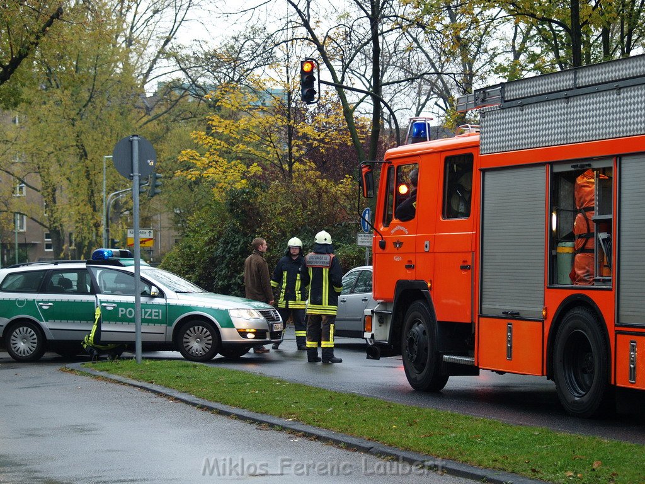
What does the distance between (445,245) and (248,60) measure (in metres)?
13.2

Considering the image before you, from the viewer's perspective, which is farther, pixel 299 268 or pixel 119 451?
pixel 299 268

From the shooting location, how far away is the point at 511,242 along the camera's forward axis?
991cm

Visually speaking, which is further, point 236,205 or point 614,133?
point 236,205

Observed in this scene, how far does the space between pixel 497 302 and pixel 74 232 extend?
46465 millimetres

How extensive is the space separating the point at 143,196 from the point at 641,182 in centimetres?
4763

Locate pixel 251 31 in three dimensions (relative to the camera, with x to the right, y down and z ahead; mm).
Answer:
(-1708, -5032, 23312)

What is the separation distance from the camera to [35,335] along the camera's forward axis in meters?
15.6

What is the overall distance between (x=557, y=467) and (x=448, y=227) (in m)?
4.95

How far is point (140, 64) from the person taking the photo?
1916 inches

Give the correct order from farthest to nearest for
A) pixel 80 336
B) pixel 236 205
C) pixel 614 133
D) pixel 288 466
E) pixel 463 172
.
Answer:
pixel 236 205 → pixel 80 336 → pixel 463 172 → pixel 614 133 → pixel 288 466

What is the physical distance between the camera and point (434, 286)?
439 inches

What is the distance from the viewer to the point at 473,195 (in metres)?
10.7

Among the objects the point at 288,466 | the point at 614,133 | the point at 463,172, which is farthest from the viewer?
the point at 463,172

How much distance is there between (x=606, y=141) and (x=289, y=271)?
29.2 feet

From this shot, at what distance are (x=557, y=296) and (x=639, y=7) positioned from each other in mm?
13065

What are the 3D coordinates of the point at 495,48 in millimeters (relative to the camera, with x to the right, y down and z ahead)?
(4977, -5557, 28094)

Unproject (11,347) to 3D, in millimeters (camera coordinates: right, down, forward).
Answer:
(-5001, 1694, 15672)

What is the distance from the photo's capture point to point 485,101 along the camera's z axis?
10.5 meters

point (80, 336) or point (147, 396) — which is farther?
point (80, 336)

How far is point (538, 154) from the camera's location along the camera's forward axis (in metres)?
9.64

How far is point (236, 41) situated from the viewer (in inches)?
1049

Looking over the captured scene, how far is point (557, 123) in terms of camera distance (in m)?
9.45
